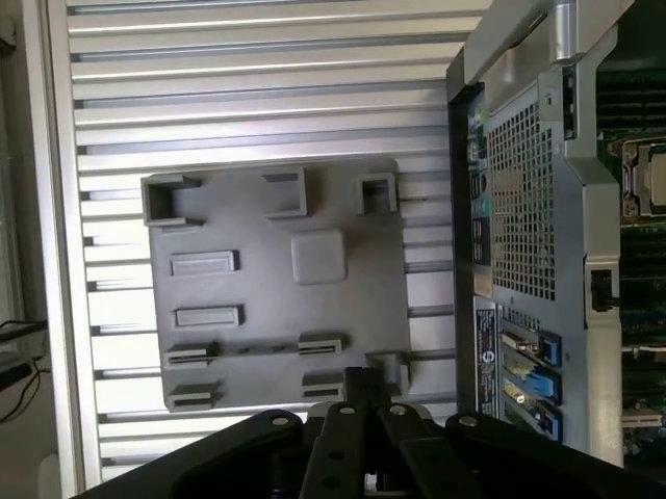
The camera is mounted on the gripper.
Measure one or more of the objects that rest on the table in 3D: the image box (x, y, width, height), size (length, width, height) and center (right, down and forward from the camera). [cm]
1. gray plastic tray: [143, 158, 266, 253], [21.5, 20.2, 14.7], [-4.6, 3.1, 28.8] cm

